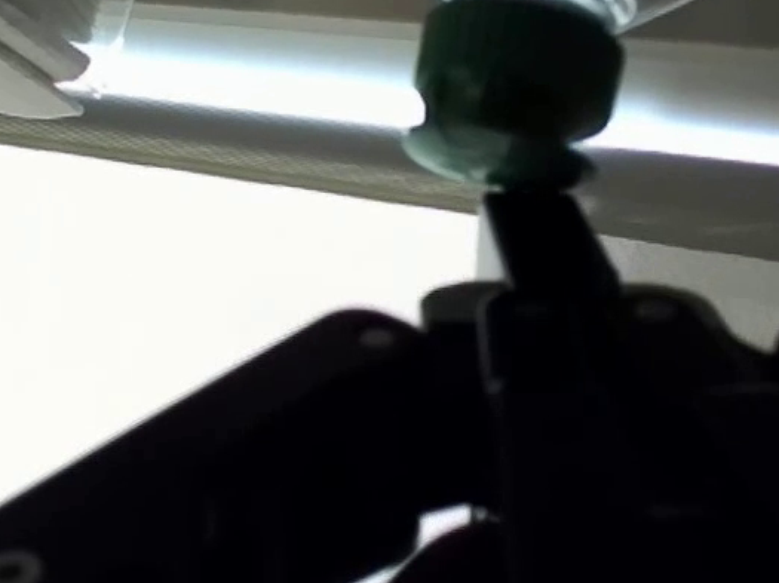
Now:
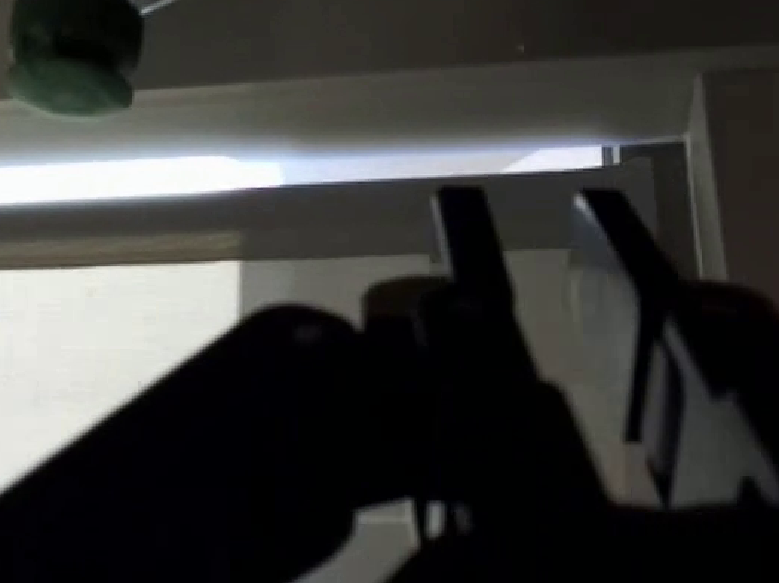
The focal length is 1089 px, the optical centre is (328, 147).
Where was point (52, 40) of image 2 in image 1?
[481, 93]
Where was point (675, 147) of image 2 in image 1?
out of view
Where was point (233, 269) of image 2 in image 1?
hidden
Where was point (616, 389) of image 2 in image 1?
on the gripper
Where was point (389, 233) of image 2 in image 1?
out of view
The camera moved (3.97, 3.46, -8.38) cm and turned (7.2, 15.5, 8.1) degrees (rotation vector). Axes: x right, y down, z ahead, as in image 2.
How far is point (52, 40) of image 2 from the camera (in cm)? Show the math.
Same point in image 1: (481, 93)
Lens distortion: small
Without the rotation = (481, 93) rotated by (-7.2, -15.5, -8.1) degrees = (186, 230)
Disparity in y = 230 - 40 = 190 px
Pixels from centre = 230 - 147 = 83 px
Depth = (focal length · move down - pixels from centre · move ahead) / disparity = (1089 · 3.46 - 83 · (-8.38)) / 190 = (3767.94 - (-695.54)) / 190 = 4463.48 / 190 = 23.5 cm
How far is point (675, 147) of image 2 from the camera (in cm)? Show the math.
Same point in image 1: out of view, so can't triangulate
Estimated depth ≈ 56.9 cm
